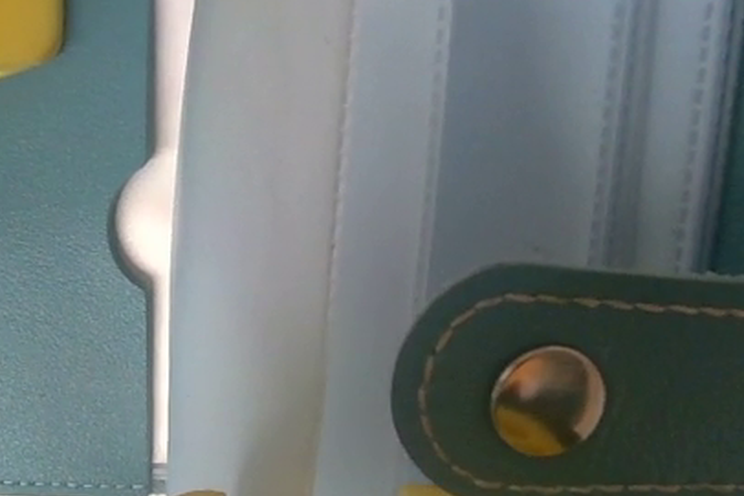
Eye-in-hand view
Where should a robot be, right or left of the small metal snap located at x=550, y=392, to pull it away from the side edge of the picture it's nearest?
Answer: left
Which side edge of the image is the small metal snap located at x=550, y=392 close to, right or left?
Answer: right
